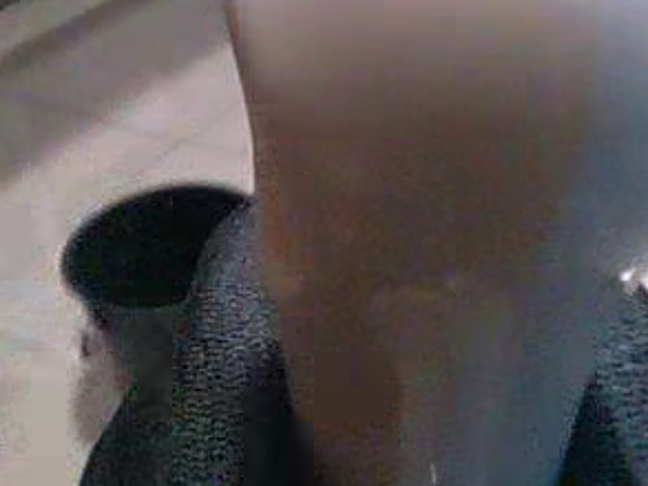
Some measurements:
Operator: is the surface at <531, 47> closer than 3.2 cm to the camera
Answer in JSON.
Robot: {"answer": false}
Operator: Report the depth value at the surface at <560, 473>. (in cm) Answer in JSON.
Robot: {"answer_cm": 6.9}
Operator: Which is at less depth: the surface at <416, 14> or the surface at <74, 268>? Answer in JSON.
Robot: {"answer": "surface at <416, 14>"}
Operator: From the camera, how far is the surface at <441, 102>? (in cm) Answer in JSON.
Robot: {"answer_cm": 5.4}
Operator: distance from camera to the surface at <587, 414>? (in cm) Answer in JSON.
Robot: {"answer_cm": 6.6}
